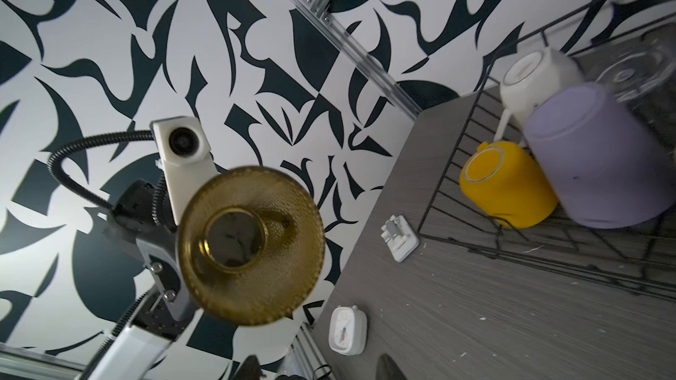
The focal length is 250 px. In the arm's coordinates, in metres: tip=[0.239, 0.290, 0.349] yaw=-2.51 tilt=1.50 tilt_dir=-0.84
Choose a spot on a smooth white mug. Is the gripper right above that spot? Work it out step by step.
Smooth white mug: at (544, 72)
Spot straight below the gripper: below the picture
Gap right in the picture ≈ 0.222 m
Gap up in the picture ≈ 0.300 m
Picture right, in the arm's axes = (cos(yaw), sin(yaw)) = (cos(-2.51), sin(-2.51)) = (-0.807, -0.590)
Picture up, in the arm's axes = (-sin(yaw), cos(yaw)) = (0.590, -0.807)
Move = gap right × picture right + gap up × picture up = 0.222 × (-0.807, -0.590) + 0.300 × (0.590, -0.807) = (-0.002, -0.373) m
New position = tip + move = (0.239, 0.290) + (-0.002, -0.373) = (0.237, -0.083) m
Distance to move = √((-0.002)² + (-0.373)²) = 0.373 m
Lined up (within 0.02 m)? 0.373 ≥ 0.02, so no
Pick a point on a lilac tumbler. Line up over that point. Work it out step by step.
Lilac tumbler: at (614, 177)
Spot straight below the gripper: below the picture
Gap right in the picture ≈ 0.163 m
Gap up in the picture ≈ 0.166 m
Picture right, in the arm's axes = (cos(yaw), sin(yaw)) = (cos(-2.51), sin(-2.51)) = (-0.807, -0.590)
Picture up, in the arm's axes = (-sin(yaw), cos(yaw)) = (0.590, -0.807)
Move = gap right × picture right + gap up × picture up = 0.163 × (-0.807, -0.590) + 0.166 × (0.590, -0.807) = (-0.034, -0.230) m
New position = tip + move = (0.239, 0.290) + (-0.034, -0.230) = (0.205, 0.060) m
Distance to move = √((-0.034)² + (-0.230)²) = 0.232 m
Already lined up (within 0.02 m)? 0.232 ≥ 0.02, so no
